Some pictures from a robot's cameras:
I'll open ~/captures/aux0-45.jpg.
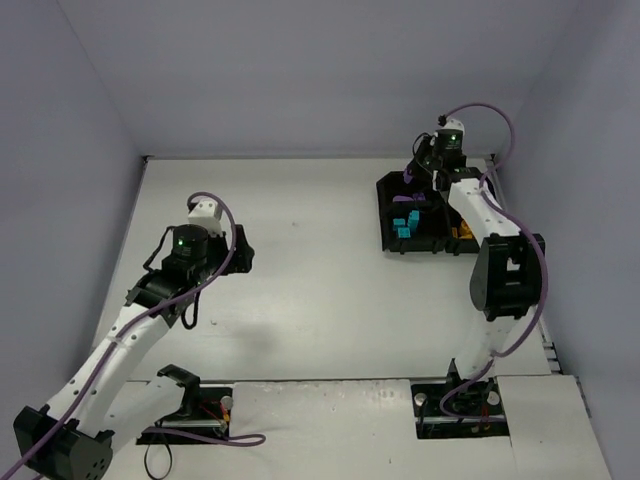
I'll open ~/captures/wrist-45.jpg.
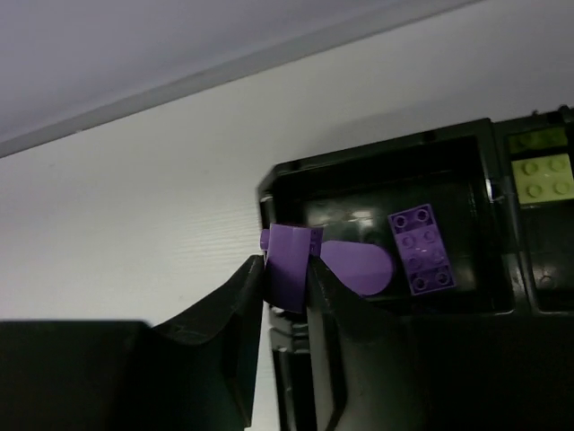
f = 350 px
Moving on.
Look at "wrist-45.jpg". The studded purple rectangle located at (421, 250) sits 26.0cm from the camera.
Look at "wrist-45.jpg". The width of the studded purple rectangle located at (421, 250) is 3.2cm.
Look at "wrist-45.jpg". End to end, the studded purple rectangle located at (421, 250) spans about 6.2cm.
